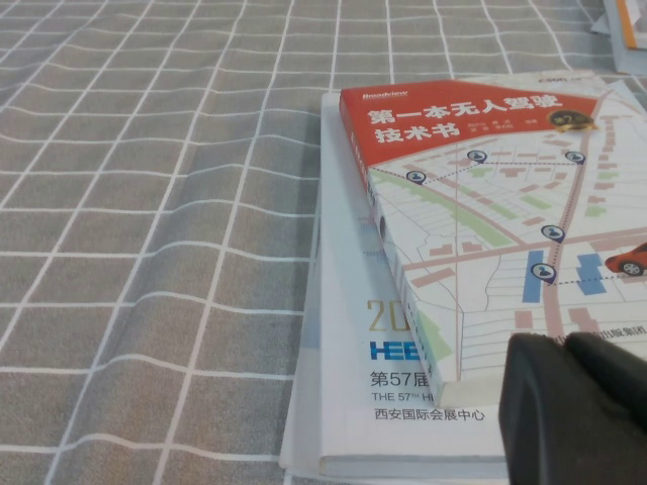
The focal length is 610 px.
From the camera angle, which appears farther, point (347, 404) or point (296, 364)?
point (296, 364)

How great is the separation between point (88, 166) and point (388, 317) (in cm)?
24.4

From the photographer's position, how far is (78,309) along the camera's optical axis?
31.0cm

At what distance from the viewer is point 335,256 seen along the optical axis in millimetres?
307

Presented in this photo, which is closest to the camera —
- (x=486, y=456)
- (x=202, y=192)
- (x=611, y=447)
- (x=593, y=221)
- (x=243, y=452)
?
(x=611, y=447)

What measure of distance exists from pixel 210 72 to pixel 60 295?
26.3 centimetres

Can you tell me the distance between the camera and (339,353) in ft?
0.85

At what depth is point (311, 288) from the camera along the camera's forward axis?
31.4 cm

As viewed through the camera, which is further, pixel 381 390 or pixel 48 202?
pixel 48 202

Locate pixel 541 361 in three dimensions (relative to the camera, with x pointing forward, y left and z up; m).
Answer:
(0.098, -0.036, -0.017)

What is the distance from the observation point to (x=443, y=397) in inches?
9.20

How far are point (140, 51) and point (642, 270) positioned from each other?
451 millimetres

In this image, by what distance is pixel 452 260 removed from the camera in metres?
0.28

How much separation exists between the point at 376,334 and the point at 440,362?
3.9cm

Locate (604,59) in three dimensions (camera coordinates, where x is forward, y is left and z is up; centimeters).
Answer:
(51.6, -23.9, 16.1)

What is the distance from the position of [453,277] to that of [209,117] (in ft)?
0.83

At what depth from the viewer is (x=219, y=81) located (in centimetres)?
49.8

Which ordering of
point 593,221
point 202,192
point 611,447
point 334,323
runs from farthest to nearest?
point 202,192
point 593,221
point 334,323
point 611,447

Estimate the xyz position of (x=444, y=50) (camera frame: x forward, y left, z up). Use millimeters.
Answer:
(534, -110, 175)

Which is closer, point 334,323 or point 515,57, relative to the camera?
point 334,323

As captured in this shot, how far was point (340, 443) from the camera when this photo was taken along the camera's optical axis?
228 mm

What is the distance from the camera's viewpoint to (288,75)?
0.50 meters

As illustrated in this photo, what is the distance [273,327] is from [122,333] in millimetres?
72
